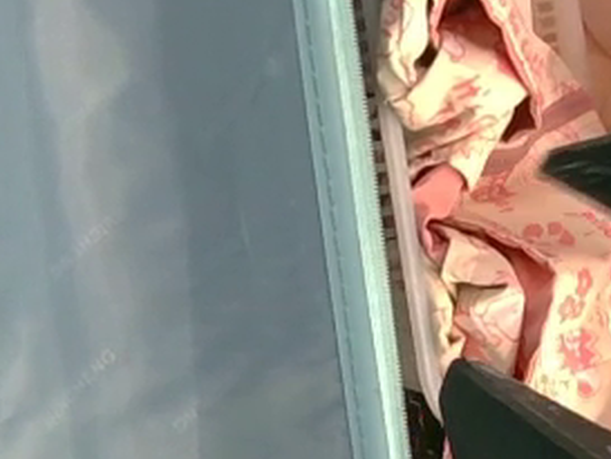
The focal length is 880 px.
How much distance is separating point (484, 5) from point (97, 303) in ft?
0.70

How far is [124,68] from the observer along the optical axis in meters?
0.39

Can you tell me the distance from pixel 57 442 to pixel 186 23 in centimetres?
18.9

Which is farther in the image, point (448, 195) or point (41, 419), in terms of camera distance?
point (448, 195)

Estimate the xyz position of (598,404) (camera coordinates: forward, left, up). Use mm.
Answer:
(493, -159, -96)

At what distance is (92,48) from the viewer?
38.1 centimetres

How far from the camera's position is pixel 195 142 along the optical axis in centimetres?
38.9

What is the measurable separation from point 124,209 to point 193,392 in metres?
0.09

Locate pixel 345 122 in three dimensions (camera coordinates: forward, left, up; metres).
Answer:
(0.349, -0.015, 0.042)

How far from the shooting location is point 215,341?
38.8cm

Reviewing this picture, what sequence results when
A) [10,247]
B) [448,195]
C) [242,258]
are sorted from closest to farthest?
[10,247] → [242,258] → [448,195]

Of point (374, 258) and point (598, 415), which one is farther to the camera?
point (598, 415)

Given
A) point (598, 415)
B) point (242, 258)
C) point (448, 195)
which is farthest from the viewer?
point (598, 415)

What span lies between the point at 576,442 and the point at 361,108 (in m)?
0.26

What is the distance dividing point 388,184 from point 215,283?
9.3 centimetres

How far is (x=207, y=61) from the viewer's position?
0.38 m

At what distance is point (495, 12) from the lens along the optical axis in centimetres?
39.7

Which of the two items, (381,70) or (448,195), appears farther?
(448,195)

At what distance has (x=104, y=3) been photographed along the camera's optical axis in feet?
1.27

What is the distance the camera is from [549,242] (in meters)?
0.45

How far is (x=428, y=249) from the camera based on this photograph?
16.09 inches

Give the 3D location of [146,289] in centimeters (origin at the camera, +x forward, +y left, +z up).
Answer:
(38.8, 7.2, -2.7)

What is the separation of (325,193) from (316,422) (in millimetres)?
94
